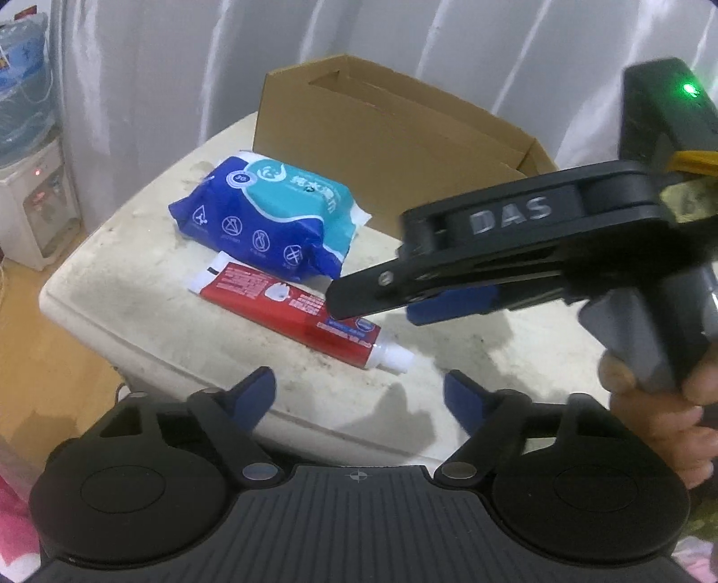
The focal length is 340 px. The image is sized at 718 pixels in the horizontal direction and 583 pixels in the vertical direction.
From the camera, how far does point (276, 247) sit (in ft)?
0.71

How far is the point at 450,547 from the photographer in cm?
4.1

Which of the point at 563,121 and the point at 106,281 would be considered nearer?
the point at 106,281

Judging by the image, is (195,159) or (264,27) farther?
(264,27)

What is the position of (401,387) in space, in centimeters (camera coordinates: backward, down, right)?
(-21.1, 5.8, 2.8)

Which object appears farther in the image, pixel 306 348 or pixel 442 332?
pixel 442 332

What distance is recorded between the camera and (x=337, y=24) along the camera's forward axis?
0.43 metres

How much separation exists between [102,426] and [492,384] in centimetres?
24.1

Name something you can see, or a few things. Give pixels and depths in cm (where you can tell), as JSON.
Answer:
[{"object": "open cardboard box", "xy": [382, 125], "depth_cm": 24.1}, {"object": "cream table", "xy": [134, 278], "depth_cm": 19.4}, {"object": "red toothpaste tube", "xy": [292, 309], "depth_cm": 20.9}, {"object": "water dispenser", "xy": [32, 189]}]

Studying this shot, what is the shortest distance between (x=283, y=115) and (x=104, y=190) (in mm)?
720

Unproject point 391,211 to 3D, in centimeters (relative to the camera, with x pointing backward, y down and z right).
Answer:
(-29.2, -7.7, 3.0)

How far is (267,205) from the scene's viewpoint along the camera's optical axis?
205 mm

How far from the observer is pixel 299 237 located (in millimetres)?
211

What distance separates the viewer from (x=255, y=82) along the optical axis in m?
0.49

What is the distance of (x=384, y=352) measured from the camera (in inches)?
8.38

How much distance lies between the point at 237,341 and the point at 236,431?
0.417 ft

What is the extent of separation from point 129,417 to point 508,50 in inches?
25.42

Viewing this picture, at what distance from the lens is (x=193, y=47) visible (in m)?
0.39
